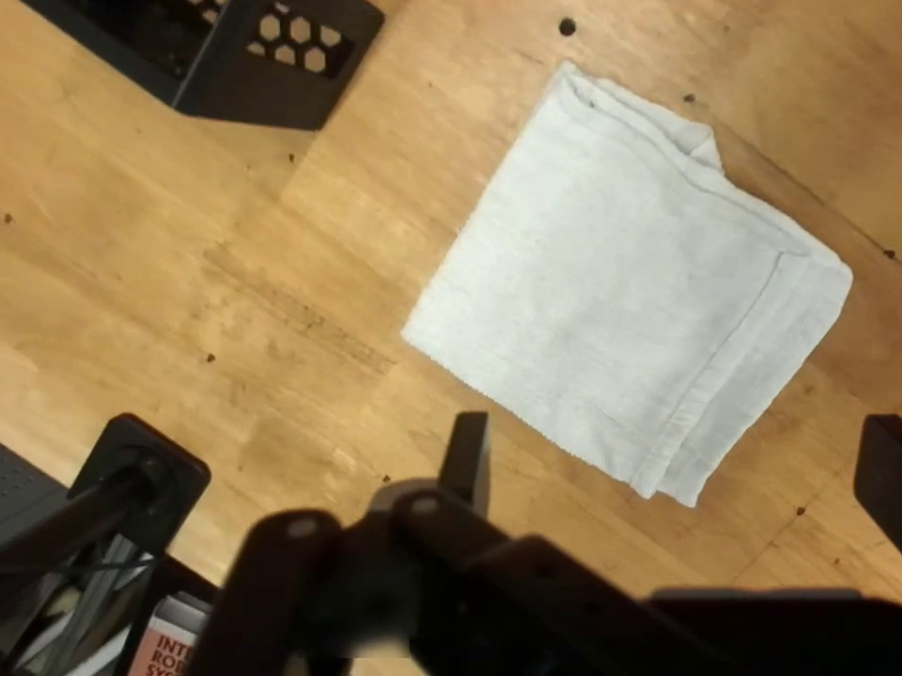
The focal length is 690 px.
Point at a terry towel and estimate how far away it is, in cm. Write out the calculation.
Location: (632, 299)
Edge pixels: (487, 187), (782, 387)
Span in the image = sqrt((782 - 487)^2 + (387 - 187)^2) = 356 px
Real span: about 20.6 cm
Depth = focal length * real span / span in the image = 690 * 20.6 / 356 = 39.9 cm
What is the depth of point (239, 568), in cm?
9.7
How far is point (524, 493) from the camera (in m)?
0.452
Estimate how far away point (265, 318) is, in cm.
43.9
